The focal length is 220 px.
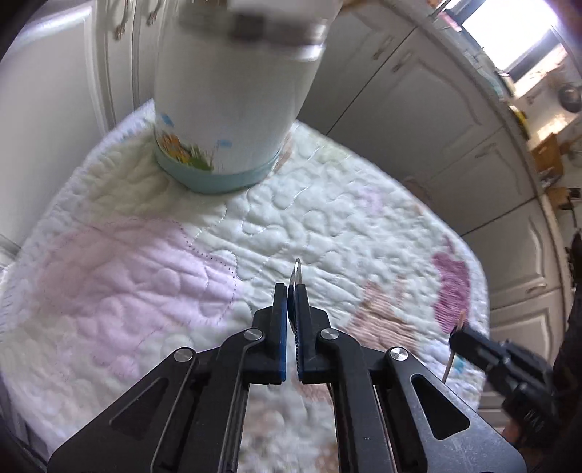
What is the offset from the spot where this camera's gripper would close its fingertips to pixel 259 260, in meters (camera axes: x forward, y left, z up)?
(0.022, 0.019, 0.020)

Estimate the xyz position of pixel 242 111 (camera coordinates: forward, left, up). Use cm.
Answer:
(9.9, 2.3, 6.4)

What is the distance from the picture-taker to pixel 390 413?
0.051 m

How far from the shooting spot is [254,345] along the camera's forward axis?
74 mm

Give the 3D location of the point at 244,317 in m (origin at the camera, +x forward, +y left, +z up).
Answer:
(0.134, 0.028, -0.050)

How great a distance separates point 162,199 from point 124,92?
33.8 cm

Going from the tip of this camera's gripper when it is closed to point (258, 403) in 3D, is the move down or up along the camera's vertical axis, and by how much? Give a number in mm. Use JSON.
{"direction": "down", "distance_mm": 72}

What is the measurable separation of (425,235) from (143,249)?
0.942ft

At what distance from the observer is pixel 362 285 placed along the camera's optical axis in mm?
178

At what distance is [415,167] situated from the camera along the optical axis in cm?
77.0

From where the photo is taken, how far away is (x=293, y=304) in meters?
0.116

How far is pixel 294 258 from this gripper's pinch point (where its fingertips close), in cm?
3.8

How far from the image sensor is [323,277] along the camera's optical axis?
166mm

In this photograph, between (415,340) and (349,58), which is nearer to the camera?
(415,340)

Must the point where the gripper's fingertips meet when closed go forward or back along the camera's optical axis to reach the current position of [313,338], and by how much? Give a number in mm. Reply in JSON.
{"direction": "back", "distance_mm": 52}

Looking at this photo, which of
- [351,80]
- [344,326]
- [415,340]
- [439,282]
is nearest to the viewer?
[344,326]

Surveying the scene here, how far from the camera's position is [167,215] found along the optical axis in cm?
13.7

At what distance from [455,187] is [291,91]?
3.259 ft

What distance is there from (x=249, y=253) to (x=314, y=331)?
8.2 cm

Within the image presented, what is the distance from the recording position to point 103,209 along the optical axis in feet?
0.385

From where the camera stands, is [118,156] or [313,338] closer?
[313,338]

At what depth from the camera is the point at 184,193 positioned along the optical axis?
0.148 meters

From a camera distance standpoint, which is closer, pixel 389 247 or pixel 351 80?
pixel 389 247

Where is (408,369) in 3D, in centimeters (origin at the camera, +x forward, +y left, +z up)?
(5.7, -4.0, -4.3)

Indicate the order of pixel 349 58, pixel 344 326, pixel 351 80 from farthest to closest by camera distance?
pixel 351 80, pixel 349 58, pixel 344 326

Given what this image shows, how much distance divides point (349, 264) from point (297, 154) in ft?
0.368

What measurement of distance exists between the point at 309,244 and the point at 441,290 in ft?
0.628
